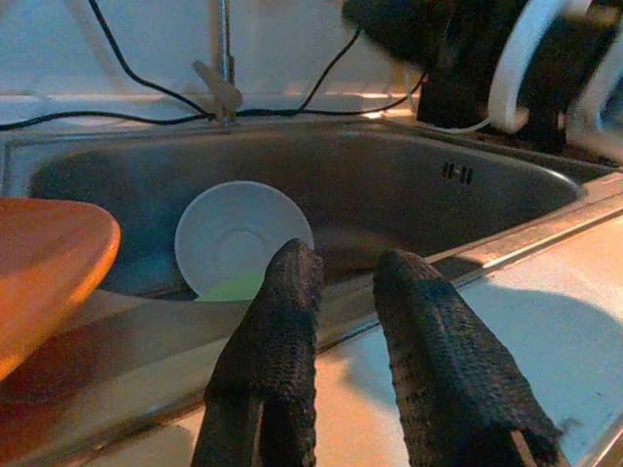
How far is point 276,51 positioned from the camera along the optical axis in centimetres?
59.2

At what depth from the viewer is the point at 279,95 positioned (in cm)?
63.0

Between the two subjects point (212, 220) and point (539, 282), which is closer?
point (539, 282)

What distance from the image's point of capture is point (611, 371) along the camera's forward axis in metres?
0.142

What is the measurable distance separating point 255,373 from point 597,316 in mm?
175

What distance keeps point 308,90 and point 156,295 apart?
40.9cm

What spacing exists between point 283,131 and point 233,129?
75 mm

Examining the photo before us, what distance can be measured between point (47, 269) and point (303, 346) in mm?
121

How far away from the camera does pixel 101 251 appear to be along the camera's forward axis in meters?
0.145

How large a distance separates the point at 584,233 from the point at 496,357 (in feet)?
0.808

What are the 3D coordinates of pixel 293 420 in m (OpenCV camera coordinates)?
(-0.002, 0.027, 0.058)

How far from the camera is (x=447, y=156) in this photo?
52.1cm

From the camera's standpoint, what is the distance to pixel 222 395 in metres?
0.061

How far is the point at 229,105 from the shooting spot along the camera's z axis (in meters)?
0.497

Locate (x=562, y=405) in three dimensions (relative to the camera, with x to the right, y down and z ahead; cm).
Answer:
(8.2, 5.4, 12.6)

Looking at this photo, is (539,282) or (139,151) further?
(139,151)

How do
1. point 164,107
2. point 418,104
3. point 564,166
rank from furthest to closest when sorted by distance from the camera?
point 418,104, point 164,107, point 564,166

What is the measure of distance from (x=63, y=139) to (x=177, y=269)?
191mm

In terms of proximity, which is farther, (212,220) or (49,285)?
(212,220)

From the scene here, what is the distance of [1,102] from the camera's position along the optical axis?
436mm

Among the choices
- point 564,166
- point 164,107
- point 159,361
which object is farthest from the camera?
point 164,107

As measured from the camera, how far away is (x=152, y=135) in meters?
0.472

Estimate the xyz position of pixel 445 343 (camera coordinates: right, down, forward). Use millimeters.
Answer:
(22, 17, 63)
